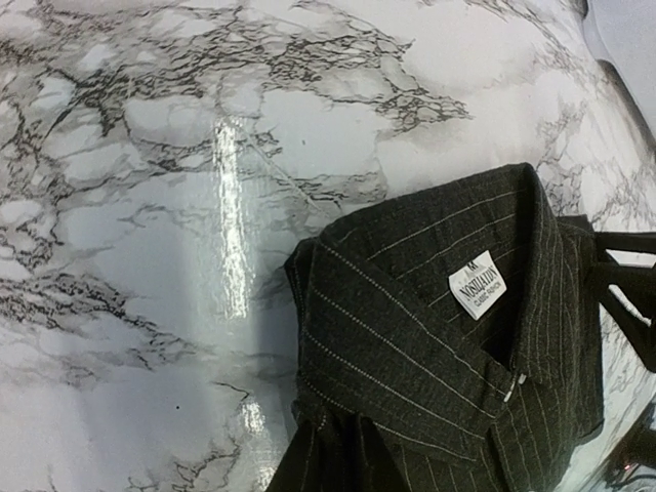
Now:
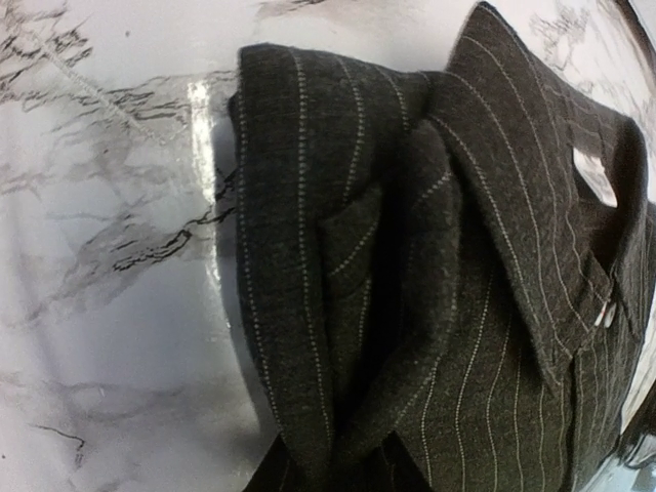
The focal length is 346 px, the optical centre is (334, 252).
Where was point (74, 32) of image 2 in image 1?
[269, 133]
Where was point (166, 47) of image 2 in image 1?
[327, 156]
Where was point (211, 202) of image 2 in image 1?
hidden
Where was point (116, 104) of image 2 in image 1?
[299, 187]
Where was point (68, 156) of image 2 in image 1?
[269, 215]
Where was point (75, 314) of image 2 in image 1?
[265, 309]
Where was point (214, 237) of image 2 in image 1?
hidden
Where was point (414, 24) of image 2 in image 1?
[460, 142]
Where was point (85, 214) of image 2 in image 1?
[279, 251]
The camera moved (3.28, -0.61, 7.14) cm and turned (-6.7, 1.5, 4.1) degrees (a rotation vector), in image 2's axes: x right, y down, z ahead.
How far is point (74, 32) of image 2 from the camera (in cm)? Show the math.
In image 1: (269, 133)
Lens distortion: too large to triangulate
Estimated depth ≈ 6.0 cm
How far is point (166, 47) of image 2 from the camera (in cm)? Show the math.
In image 1: (327, 156)
Lens distortion: too large to triangulate
Estimated depth ≈ 7.2 cm
